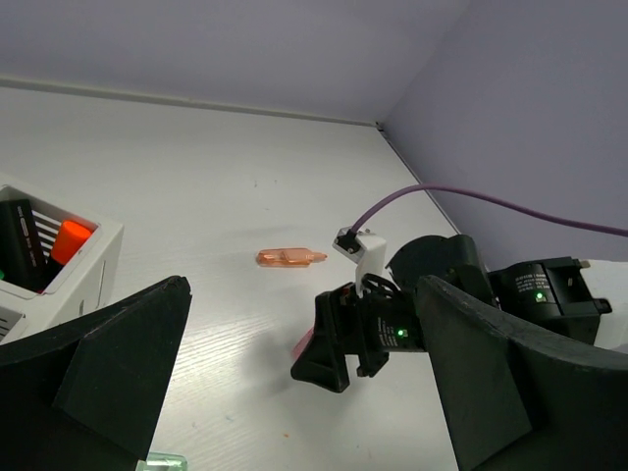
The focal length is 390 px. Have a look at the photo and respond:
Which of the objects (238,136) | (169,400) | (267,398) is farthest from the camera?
(238,136)

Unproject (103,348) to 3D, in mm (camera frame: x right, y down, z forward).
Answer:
(-52, 26, 92)

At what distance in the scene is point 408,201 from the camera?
0.84 m

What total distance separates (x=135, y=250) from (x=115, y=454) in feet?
1.30

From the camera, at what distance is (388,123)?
1.05m

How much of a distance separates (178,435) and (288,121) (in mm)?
627

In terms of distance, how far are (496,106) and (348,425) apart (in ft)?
2.36

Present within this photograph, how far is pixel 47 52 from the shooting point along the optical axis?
0.55 metres

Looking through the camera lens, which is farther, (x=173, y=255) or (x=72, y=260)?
(x=173, y=255)

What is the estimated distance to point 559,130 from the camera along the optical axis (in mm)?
737

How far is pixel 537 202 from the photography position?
782 millimetres

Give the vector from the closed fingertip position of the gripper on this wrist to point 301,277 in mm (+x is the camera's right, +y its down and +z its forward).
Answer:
(-16, 36, 408)

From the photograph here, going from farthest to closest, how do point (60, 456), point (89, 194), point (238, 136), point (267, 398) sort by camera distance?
point (238, 136) → point (89, 194) → point (267, 398) → point (60, 456)

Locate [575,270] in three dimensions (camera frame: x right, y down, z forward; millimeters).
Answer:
(202, 23, 296)

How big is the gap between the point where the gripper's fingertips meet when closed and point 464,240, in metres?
0.20

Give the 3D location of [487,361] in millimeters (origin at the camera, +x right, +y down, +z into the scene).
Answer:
(40, 28, 90)

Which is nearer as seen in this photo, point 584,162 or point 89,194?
point 89,194

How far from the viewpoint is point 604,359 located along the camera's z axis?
0.07 meters

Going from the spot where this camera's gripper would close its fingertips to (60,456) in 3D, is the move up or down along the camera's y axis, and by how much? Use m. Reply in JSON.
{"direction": "down", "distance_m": 0.029}

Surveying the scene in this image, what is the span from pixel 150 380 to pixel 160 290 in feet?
0.09

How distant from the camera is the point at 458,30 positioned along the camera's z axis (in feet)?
2.85

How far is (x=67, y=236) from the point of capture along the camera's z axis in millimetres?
297

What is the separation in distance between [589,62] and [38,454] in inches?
35.47

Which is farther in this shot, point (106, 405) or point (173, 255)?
point (173, 255)

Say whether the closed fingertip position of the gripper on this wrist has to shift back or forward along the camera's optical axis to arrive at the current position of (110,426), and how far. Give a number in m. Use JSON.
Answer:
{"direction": "back", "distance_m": 0.054}

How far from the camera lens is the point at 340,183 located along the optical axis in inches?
29.77

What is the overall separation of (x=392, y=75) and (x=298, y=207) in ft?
1.61
